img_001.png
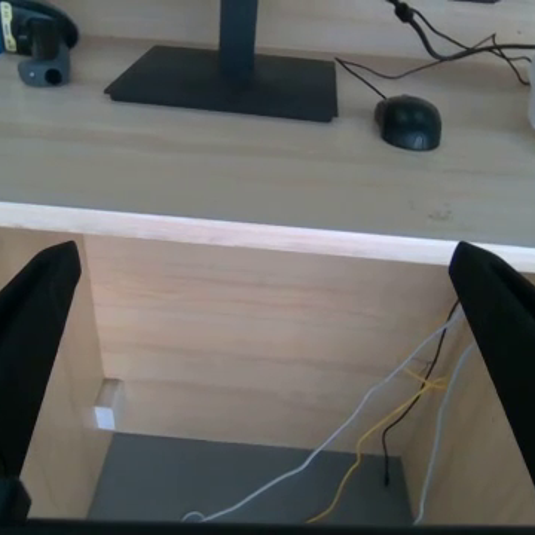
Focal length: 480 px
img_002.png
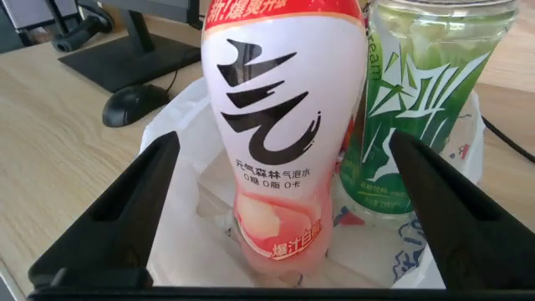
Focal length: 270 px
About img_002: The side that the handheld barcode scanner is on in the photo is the left.
